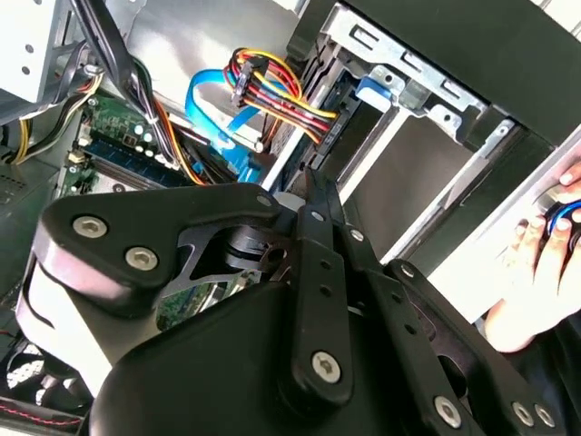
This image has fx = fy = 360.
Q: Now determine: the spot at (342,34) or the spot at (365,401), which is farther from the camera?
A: The spot at (342,34)
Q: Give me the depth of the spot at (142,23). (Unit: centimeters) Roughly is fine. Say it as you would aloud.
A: Twenty-nine centimetres
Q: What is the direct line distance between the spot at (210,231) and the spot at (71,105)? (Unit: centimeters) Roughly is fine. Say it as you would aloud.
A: Twenty-eight centimetres
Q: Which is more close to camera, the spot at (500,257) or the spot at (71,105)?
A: The spot at (71,105)
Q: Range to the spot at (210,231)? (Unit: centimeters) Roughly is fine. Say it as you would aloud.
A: Ten centimetres
